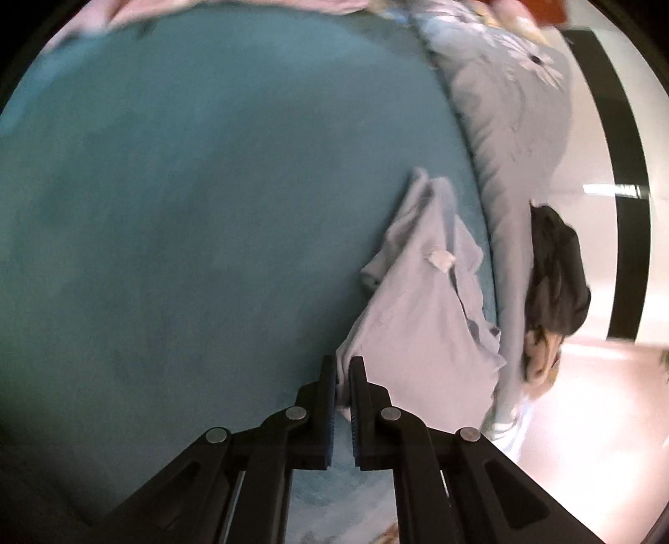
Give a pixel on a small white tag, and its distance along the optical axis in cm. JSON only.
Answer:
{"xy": [440, 260], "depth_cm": 20.8}

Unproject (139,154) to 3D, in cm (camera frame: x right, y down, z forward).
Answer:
(-9.3, -6.4, 7.9)

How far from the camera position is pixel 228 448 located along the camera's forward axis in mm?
59

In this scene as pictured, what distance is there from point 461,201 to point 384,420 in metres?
0.297

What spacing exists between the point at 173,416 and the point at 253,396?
46 millimetres

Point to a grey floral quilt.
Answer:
(514, 126)

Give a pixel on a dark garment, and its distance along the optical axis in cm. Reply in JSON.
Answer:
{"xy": [558, 276], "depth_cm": 46.1}

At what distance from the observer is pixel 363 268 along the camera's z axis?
0.570ft

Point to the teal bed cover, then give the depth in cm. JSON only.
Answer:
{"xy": [188, 201], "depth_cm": 10.0}

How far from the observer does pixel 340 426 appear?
170 millimetres

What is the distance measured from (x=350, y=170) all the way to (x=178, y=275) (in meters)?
0.127

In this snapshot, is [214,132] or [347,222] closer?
[214,132]

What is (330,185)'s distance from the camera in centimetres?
15.3

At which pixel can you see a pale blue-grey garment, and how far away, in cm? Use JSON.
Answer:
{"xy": [422, 301], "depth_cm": 19.3}

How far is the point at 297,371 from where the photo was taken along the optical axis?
14.3cm

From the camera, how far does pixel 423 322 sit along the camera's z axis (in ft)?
0.624

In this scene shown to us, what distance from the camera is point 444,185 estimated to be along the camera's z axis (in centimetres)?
22.1

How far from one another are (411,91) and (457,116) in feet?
0.427

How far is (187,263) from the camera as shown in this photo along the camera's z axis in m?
0.102

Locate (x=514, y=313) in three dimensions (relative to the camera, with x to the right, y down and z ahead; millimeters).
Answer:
(321, 41, 387)

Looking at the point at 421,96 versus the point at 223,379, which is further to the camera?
the point at 421,96

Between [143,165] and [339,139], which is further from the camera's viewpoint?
[339,139]
